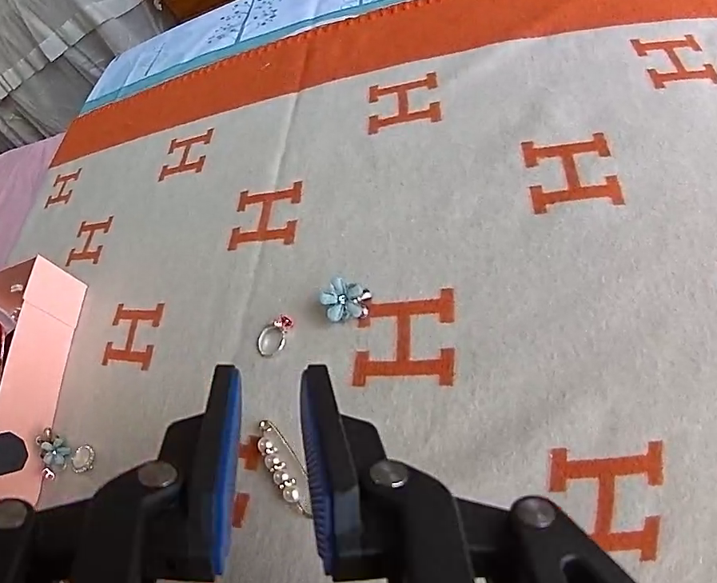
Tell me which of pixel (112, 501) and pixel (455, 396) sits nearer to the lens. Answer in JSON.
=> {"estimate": "pixel (112, 501)"}
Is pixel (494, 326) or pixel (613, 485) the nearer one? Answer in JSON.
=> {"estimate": "pixel (613, 485)"}
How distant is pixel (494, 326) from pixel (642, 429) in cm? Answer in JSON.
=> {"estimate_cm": 7.8}
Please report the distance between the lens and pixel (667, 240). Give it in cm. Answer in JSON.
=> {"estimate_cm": 18.5}
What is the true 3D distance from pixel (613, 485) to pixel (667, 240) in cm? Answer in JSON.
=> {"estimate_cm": 10.4}
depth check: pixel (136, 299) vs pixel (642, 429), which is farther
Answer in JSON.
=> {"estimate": "pixel (136, 299)"}
